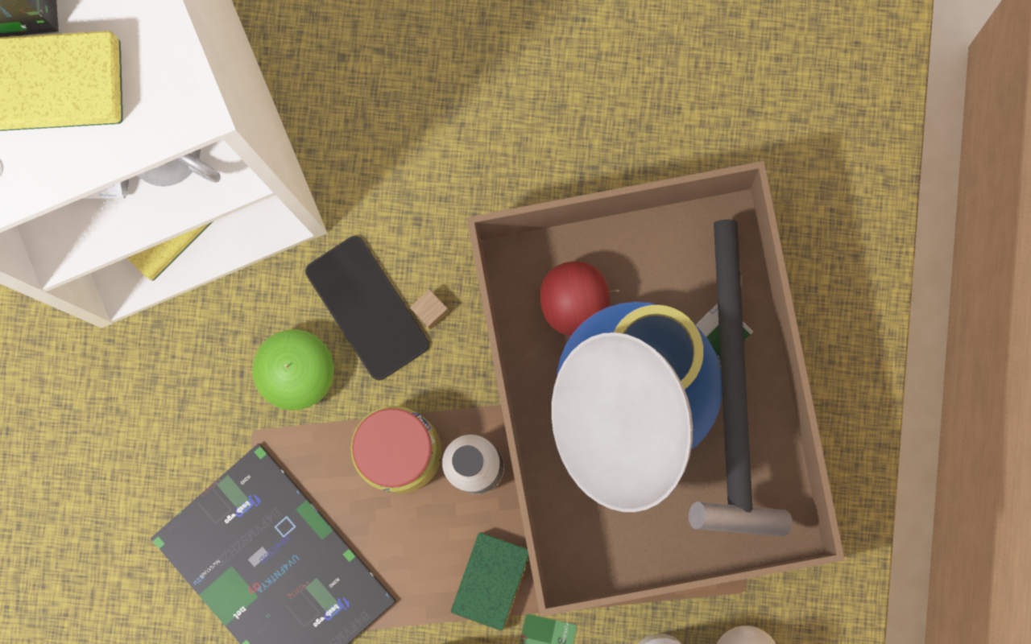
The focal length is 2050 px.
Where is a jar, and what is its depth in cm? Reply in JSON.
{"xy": [395, 449], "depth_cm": 204.1}
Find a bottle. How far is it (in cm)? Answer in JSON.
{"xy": [473, 464], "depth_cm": 197.5}
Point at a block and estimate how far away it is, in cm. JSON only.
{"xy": [429, 309], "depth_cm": 212.4}
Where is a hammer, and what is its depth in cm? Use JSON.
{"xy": [734, 406], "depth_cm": 204.7}
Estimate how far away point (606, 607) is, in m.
2.109
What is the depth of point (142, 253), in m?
2.133
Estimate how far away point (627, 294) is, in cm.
214.1
